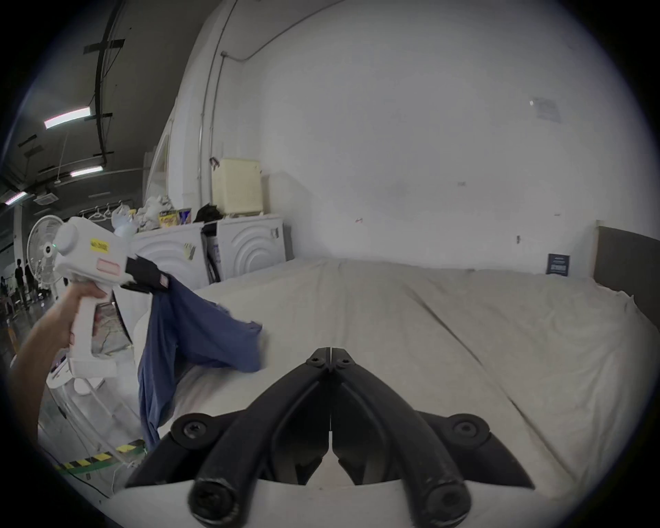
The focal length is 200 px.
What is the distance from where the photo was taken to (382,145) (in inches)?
40.72

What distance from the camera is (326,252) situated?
1455mm

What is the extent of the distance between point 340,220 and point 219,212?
0.93 m

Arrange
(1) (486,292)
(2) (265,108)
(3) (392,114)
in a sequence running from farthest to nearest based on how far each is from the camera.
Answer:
1. (2) (265,108)
2. (3) (392,114)
3. (1) (486,292)

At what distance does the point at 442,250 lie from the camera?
0.98 meters

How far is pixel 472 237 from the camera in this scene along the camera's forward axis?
0.87m

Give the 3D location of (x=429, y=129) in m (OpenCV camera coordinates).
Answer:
(0.573, -0.770, 0.850)

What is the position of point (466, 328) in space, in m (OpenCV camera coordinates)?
(0.336, 0.159, 0.389)

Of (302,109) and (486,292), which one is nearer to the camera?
(486,292)

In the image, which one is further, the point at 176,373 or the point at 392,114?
the point at 392,114

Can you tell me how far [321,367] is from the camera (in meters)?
0.09

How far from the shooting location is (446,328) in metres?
0.41

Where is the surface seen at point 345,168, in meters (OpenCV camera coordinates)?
(0.107, -0.640, 1.216)

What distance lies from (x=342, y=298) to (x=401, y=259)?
2.116 ft

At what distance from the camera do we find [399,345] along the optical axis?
1.248 ft

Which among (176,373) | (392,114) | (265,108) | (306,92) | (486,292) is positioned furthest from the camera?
(265,108)

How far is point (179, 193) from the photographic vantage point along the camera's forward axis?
152.3 centimetres

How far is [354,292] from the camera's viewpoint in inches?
27.28

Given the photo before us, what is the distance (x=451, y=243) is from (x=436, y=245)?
0.294ft

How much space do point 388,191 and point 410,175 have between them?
0.550ft

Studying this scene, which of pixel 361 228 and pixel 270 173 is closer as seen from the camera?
pixel 361 228

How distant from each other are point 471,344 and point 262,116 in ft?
7.45

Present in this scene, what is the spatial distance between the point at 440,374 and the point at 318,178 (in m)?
1.39
